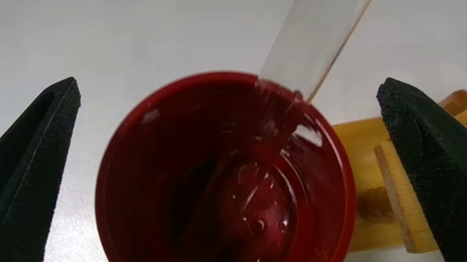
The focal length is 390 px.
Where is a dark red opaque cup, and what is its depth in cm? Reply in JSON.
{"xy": [135, 206], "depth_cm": 14.8}
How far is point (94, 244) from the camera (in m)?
0.207
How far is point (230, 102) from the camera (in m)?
0.147
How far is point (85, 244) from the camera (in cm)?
20.8
